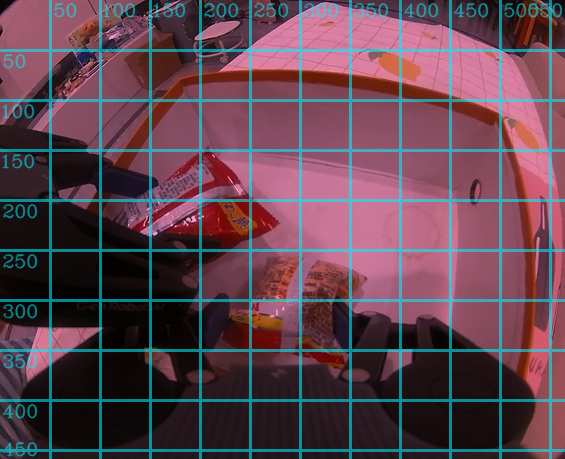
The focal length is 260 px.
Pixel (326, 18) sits forty-seven centimetres from the camera.
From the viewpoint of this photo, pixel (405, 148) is twenty-one centimetres away.
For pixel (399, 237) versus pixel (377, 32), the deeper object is pixel (377, 32).
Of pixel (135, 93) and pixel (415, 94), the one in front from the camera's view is pixel (415, 94).
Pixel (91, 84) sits ninety-six centimetres from the camera.
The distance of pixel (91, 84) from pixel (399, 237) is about one hundred fifty-five centimetres.
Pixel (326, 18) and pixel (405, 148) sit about fifty-two centimetres from each other.
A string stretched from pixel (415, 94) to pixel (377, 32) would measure forty-three centimetres.
